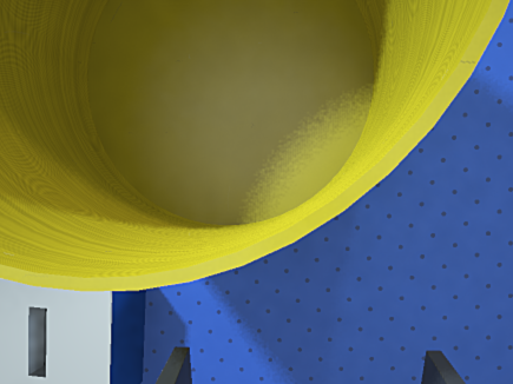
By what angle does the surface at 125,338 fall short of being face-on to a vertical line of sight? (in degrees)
About 90°
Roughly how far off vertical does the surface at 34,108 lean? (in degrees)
About 0°
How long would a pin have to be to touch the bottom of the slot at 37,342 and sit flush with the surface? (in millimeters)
About 10 mm
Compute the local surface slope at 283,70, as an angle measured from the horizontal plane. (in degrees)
About 0°
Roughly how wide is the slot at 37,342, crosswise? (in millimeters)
About 9 mm
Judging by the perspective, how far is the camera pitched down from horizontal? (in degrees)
About 83°
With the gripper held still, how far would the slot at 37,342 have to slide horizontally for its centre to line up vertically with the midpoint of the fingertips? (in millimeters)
About 123 mm
